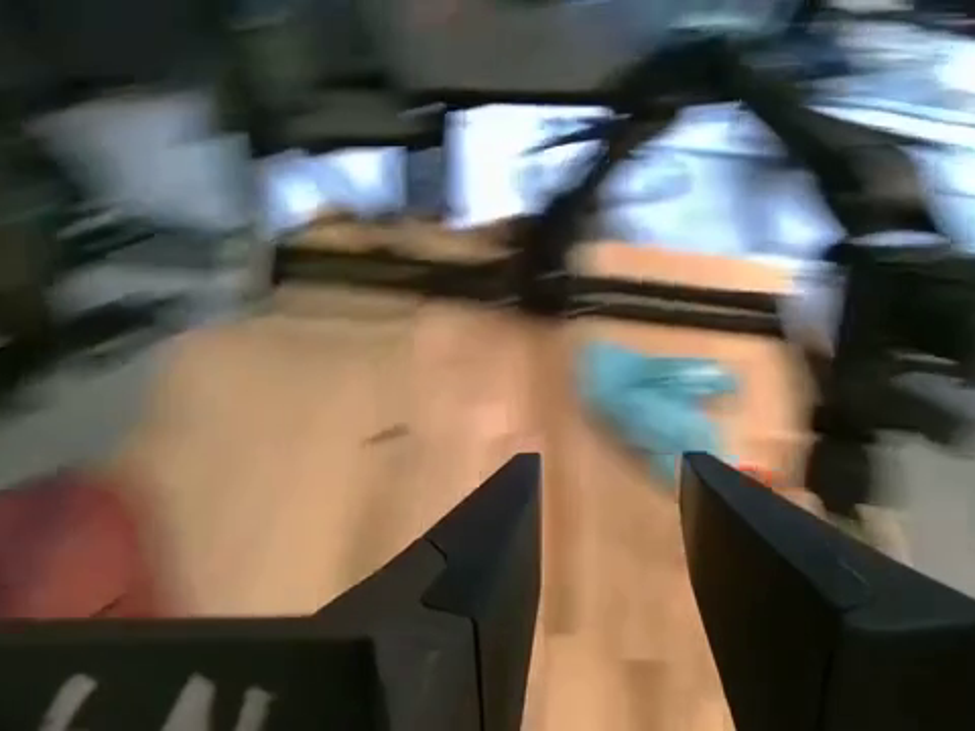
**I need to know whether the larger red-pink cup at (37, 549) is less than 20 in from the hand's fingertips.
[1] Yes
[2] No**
1

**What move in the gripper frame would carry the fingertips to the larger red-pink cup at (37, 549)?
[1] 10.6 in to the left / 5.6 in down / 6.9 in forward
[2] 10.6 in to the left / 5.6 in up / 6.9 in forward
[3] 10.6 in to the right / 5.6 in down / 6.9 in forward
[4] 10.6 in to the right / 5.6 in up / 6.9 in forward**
1

